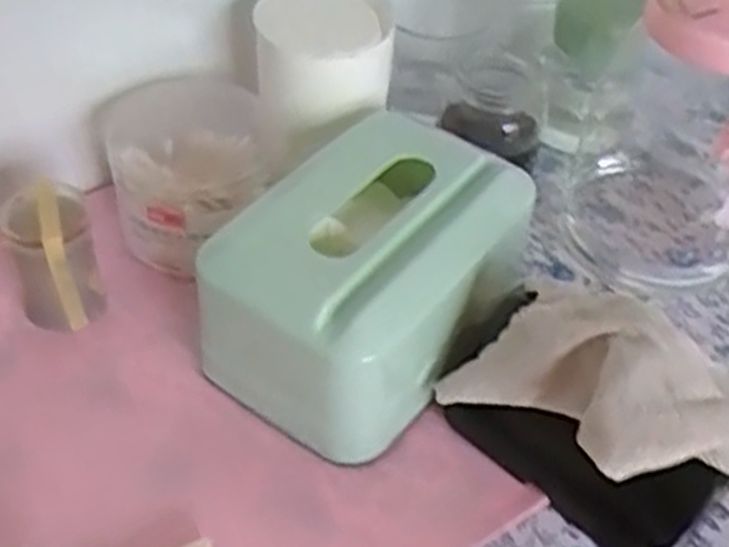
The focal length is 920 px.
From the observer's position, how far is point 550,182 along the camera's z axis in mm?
675

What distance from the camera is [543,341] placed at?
445 mm

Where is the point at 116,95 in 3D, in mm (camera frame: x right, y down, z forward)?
(-151, -109, 563)

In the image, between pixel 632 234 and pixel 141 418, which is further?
pixel 632 234

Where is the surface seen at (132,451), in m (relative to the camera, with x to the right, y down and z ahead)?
(-0.118, 0.091, 0.470)

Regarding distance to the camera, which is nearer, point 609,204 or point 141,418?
point 141,418

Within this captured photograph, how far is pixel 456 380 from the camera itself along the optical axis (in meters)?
0.487

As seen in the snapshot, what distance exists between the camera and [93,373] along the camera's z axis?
1.699 feet

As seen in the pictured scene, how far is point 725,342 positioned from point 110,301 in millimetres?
379

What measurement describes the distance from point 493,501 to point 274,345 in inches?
5.59

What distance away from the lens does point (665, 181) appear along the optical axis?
2.186ft

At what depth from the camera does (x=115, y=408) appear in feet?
1.622

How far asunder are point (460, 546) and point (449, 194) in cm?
18.4

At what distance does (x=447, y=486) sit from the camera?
48.6 cm

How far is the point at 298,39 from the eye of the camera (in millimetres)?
543

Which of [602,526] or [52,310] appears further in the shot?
[52,310]

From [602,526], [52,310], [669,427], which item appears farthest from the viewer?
[52,310]

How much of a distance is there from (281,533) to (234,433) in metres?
0.063

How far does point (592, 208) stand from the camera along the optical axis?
2.066 ft

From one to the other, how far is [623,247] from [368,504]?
25.7cm

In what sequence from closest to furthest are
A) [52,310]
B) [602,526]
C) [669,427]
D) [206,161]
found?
[669,427] → [602,526] → [52,310] → [206,161]

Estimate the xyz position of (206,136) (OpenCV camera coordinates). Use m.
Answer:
(-0.105, -0.091, 0.615)

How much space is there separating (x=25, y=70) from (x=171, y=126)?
0.157 meters
